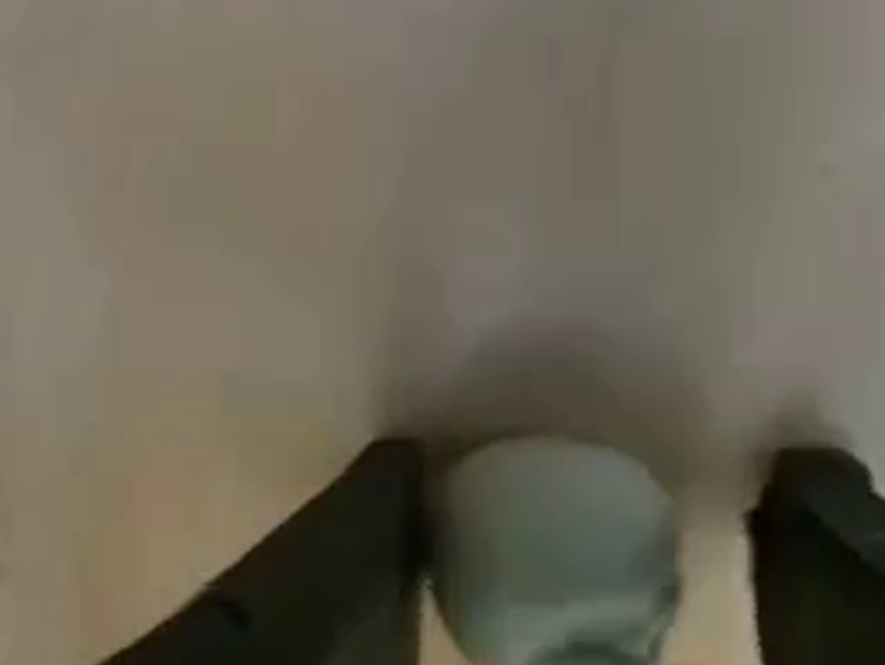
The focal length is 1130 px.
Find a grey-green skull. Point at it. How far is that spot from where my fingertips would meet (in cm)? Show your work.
Where the fingertips would meet: at (608, 507), depth ≈ 10.9 cm
Grey-green skull: at (563, 580), depth ≈ 9.2 cm
Ahead = object depth − fingertip depth = 9.2 − 10.9 = -1.7 cm
Right of the fingertips ≈ -0.5 cm
Down from the fingertips ≈ 0.3 cm
Straight-line distance = √(ahead² + right² + down²) = √((-1.7)² + (-0.5)² + 0.3²) = 1.8 cm
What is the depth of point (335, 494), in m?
0.09
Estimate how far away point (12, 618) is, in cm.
11.5
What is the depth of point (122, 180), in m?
0.09
